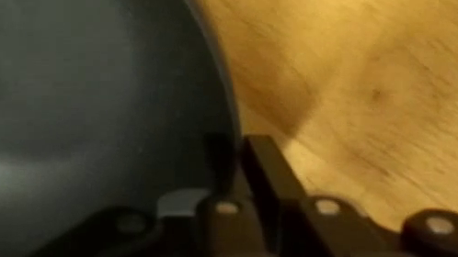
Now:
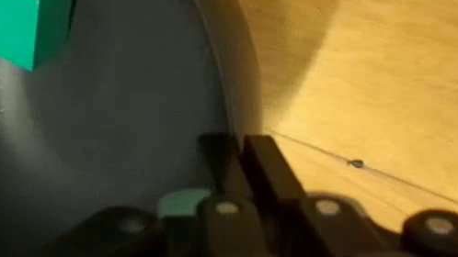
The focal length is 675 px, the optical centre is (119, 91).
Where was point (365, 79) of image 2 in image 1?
out of view
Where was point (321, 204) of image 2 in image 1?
on the gripper
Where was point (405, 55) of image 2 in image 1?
out of view
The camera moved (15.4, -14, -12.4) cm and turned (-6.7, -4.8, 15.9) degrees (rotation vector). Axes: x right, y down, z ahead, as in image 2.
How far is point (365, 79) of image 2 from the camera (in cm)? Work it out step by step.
Match in image 1: out of view, so can't triangulate
Estimated depth ≈ 27.5 cm
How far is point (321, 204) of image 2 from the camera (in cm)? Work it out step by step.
Match in image 1: it moves with the camera, so can't triangulate
Estimated depth ≈ 13.0 cm
